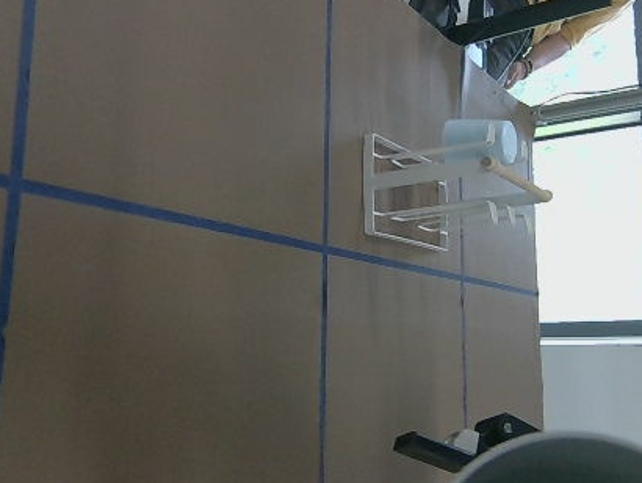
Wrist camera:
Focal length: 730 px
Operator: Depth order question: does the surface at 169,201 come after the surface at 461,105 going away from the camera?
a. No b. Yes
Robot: a. No
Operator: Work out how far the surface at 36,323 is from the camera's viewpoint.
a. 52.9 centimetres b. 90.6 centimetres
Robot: a. 52.9 centimetres
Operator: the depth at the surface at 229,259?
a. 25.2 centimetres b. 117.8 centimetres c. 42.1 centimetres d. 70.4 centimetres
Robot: d. 70.4 centimetres
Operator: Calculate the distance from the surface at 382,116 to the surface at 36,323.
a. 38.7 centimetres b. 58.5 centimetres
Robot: b. 58.5 centimetres
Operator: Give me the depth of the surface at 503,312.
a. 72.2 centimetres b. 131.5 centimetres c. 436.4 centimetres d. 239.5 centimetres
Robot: b. 131.5 centimetres
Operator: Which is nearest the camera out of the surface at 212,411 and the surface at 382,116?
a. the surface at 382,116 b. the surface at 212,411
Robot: b. the surface at 212,411
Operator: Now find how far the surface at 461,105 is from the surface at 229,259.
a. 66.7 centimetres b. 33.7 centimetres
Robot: a. 66.7 centimetres
